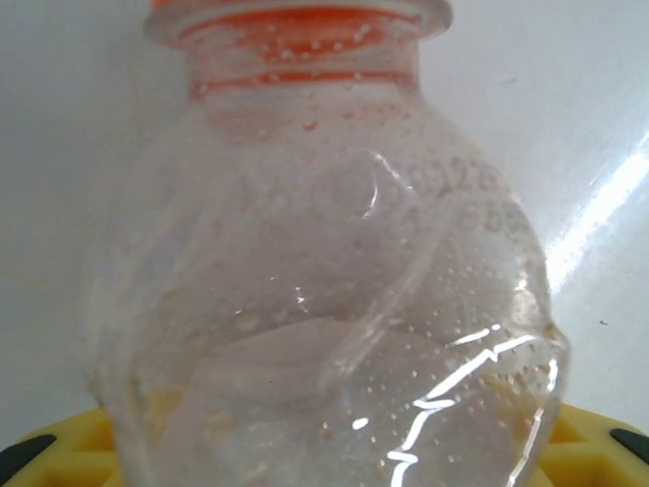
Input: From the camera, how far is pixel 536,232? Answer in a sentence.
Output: It's roughly 82 mm from the lens.
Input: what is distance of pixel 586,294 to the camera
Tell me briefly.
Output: 84 mm.
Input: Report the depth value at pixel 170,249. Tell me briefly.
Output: Somewhere near 91 mm.
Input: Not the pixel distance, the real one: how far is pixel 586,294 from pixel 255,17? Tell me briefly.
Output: Best guess: 89 mm.
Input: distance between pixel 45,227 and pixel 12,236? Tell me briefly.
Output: Estimated: 10 mm.
